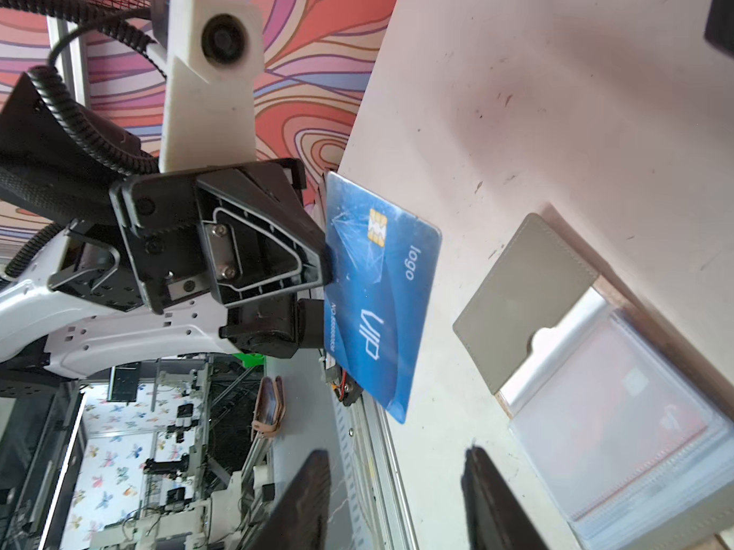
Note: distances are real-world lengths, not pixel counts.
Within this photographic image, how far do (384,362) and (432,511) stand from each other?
0.231 m

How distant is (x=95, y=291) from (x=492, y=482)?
0.315 metres

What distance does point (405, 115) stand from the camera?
40.9cm

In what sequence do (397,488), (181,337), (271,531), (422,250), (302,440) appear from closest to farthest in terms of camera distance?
(271,531)
(422,250)
(397,488)
(181,337)
(302,440)

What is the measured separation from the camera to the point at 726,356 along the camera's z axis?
0.134 meters

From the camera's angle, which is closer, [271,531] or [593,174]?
[271,531]

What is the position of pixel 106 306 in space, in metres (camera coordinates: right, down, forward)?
(-0.204, 0.022, 0.304)

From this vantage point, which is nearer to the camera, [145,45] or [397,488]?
[145,45]

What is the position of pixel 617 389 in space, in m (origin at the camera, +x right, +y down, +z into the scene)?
(0.119, 0.051, 0.161)

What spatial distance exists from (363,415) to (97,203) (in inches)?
12.92

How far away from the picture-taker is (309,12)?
20.31 inches

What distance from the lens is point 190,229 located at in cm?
19.9

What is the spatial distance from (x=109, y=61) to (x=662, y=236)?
2.165 feet

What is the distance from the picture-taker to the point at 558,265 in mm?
202

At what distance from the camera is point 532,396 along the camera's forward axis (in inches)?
8.03

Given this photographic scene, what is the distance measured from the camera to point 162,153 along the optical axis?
188 millimetres

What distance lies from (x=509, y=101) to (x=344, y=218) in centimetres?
20.3

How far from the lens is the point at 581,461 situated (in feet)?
0.576

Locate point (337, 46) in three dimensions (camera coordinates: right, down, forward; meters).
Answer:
(-0.043, -0.331, 0.548)

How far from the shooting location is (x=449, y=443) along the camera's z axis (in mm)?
290

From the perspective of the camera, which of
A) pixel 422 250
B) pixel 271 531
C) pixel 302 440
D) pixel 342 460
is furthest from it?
pixel 302 440

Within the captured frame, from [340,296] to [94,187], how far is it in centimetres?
16.7
